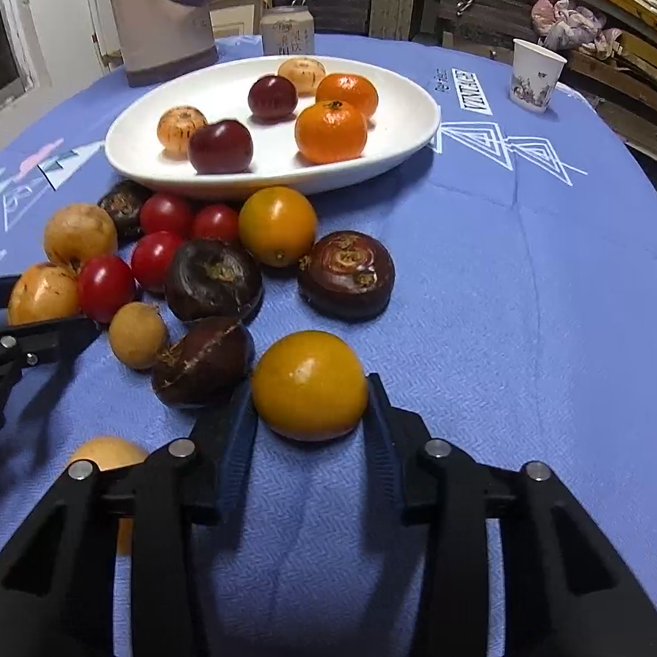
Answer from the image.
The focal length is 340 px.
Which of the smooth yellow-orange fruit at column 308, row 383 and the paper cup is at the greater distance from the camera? That would be the paper cup.
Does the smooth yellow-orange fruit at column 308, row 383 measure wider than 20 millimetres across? Yes
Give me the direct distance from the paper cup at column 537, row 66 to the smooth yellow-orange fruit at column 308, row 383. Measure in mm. Around 432 millimetres.
